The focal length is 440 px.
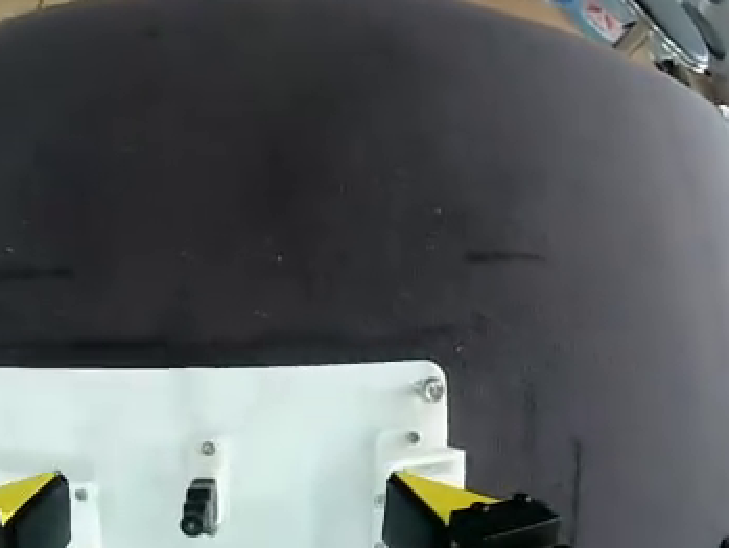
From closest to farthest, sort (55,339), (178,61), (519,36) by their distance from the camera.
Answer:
(55,339), (178,61), (519,36)

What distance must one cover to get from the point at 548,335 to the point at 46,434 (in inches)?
8.87

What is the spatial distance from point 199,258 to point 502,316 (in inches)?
5.34

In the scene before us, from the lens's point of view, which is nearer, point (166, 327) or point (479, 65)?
point (166, 327)

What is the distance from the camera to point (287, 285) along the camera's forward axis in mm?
176

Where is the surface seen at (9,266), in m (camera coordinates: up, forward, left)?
(0.008, 0.148, 0.153)

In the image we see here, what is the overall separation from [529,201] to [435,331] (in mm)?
90

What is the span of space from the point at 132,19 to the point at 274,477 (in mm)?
246

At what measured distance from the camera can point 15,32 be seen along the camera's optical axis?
179mm

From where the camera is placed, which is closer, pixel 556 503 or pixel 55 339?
pixel 55 339

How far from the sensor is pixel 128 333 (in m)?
0.156

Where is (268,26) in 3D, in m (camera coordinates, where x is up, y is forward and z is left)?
(0.137, 0.212, 0.043)

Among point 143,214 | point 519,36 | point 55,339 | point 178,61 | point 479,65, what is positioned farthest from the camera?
point 519,36

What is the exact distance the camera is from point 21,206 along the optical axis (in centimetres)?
15.6

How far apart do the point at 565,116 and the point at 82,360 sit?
0.961 ft

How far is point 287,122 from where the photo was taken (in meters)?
0.197

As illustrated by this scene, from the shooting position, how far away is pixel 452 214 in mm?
204

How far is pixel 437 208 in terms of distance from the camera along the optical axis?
203mm

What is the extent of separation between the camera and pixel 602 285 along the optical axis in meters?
0.220

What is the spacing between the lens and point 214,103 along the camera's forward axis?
0.628ft

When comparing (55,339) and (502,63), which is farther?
(502,63)

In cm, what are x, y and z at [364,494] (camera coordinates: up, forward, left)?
(-8.3, 15.4, -0.3)

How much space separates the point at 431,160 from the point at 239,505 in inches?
6.83
